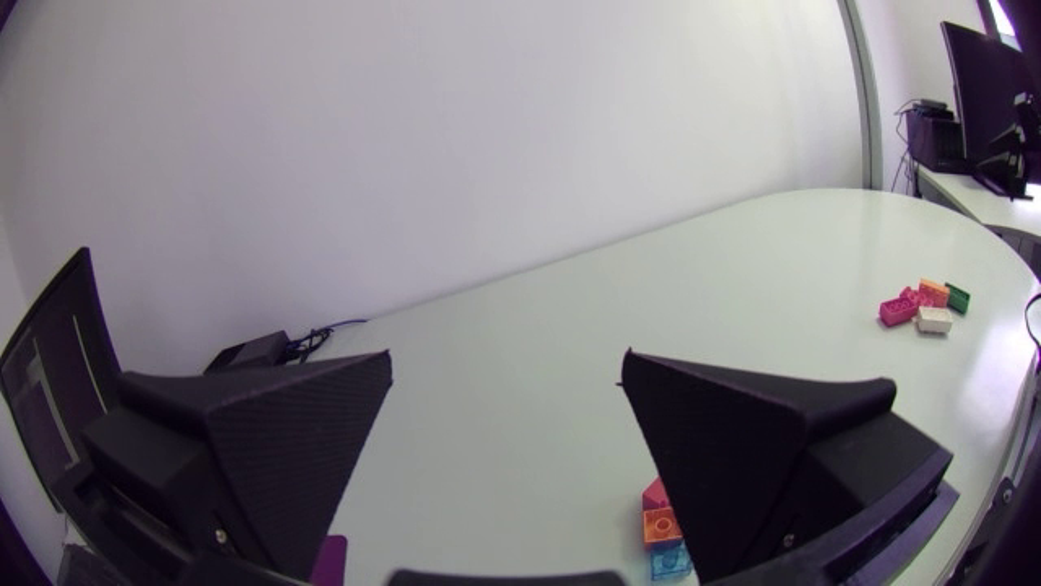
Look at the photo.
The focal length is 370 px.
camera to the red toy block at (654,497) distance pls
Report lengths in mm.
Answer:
~239 millimeters
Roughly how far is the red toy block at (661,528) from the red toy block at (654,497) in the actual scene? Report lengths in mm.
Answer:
~29 millimeters
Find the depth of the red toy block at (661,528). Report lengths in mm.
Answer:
~220 millimeters
